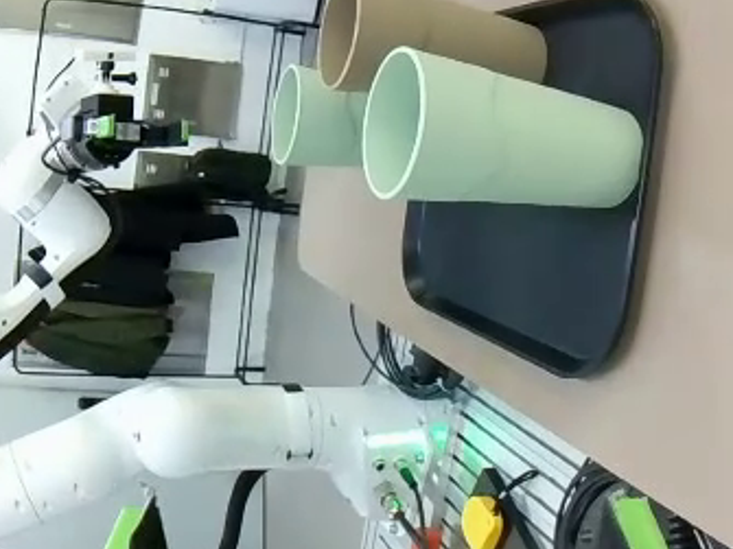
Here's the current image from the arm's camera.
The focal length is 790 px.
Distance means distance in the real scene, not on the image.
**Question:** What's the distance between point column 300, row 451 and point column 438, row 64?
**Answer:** 26.5 in

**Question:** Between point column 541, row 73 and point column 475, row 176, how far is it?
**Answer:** 7.5 in

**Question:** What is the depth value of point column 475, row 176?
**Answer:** 17.0 in

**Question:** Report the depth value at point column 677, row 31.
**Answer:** 17.6 in

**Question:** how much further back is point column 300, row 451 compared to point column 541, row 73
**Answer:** 16.0 in

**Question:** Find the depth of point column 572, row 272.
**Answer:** 21.2 in

